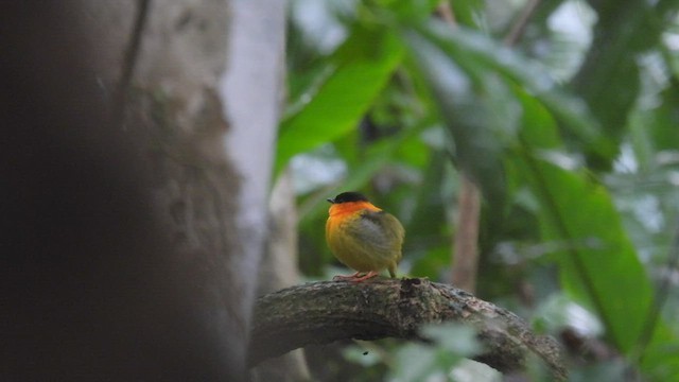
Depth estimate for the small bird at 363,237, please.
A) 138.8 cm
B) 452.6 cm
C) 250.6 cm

A)

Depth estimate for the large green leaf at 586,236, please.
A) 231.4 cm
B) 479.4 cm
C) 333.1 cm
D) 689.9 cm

A)

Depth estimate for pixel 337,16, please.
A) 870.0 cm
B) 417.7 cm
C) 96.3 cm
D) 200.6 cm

D)

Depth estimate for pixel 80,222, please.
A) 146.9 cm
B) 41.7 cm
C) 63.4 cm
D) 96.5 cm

D)

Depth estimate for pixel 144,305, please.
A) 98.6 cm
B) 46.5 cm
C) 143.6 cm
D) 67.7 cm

A)

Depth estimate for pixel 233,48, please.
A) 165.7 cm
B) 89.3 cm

A)

